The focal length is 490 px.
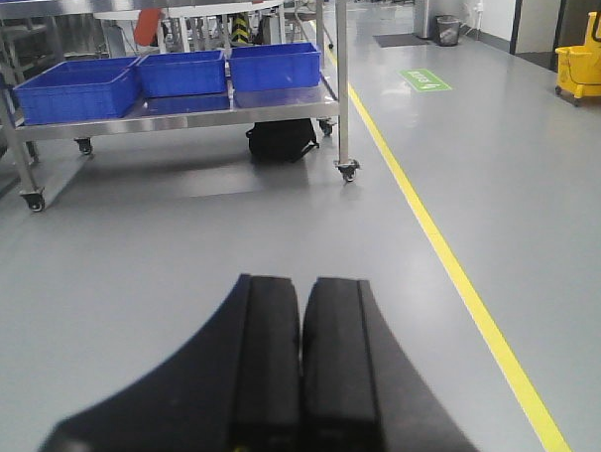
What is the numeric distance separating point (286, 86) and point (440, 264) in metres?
1.20

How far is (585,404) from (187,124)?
1.67m

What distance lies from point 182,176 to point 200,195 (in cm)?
26.5

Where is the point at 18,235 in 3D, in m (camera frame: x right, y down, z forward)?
(-1.156, 0.040, 2.004)

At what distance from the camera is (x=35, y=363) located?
1.37 m

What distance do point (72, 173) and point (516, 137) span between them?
2.36m

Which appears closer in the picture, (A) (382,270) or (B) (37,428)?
(B) (37,428)

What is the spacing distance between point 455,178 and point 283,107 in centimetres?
85.7

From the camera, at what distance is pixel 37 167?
2634 mm

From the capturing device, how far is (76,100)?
6.715 ft

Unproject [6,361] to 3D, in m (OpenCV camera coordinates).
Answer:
(-0.823, 0.377, 1.384)

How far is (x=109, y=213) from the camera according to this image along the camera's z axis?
2128mm

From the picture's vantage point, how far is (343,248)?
179.2 centimetres

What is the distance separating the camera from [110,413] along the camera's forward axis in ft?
0.24

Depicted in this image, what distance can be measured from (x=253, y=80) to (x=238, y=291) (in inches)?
92.98

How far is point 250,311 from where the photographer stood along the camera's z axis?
0.336ft

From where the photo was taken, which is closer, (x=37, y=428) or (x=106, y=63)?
(x=37, y=428)

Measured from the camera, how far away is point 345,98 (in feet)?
6.80

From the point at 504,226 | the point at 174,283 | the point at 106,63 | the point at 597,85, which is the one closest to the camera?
the point at 174,283

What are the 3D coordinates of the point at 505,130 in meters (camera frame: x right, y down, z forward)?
(1.141, -0.533, 2.757)

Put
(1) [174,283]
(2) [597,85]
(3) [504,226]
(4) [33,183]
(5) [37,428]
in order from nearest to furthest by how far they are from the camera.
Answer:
(5) [37,428], (1) [174,283], (3) [504,226], (4) [33,183], (2) [597,85]

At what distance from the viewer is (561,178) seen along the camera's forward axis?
222.7 cm

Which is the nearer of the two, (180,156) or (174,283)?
(174,283)
